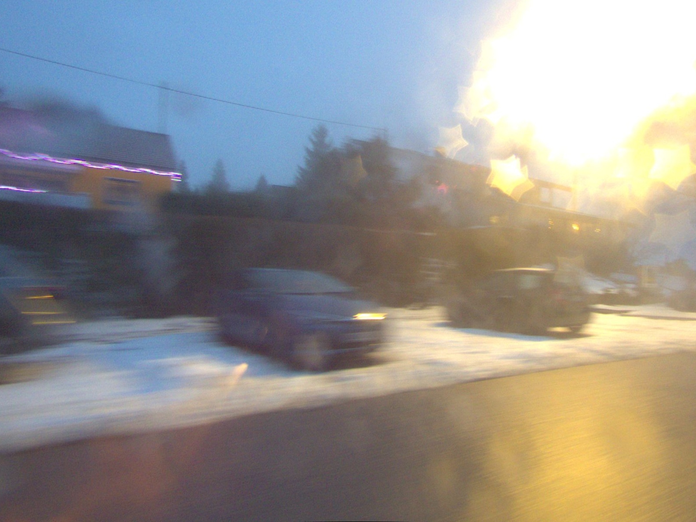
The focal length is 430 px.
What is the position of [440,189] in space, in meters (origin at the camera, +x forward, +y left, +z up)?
(32.33, -7.04, 5.23)

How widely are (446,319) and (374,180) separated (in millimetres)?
7724

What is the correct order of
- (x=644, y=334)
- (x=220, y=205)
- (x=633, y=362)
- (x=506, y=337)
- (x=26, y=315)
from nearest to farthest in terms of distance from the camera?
(x=26, y=315) → (x=633, y=362) → (x=506, y=337) → (x=644, y=334) → (x=220, y=205)

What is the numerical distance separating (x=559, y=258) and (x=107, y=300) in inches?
806

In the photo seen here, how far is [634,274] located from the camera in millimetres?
20054

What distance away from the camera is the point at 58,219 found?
870cm

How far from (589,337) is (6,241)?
1115cm

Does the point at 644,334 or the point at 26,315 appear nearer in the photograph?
the point at 26,315

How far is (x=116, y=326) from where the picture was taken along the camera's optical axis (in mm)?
8912

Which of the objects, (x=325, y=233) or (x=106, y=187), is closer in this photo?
(x=325, y=233)

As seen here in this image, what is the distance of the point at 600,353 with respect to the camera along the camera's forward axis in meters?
7.01

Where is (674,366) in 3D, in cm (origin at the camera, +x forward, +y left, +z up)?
(633, -494, -153)

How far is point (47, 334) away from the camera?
17.9ft

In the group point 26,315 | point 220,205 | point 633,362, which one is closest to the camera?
point 26,315

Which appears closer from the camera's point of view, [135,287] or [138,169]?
[135,287]

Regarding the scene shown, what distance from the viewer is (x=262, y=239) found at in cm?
1094

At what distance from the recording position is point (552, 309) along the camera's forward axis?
8.86 metres

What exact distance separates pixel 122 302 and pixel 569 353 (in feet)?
29.5

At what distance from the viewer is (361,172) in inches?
738

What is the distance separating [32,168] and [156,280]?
53.6 ft

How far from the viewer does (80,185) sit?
2187 cm

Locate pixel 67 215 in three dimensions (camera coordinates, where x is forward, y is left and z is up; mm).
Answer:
(8872, 5689, 883)

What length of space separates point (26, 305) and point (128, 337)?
10.5 ft
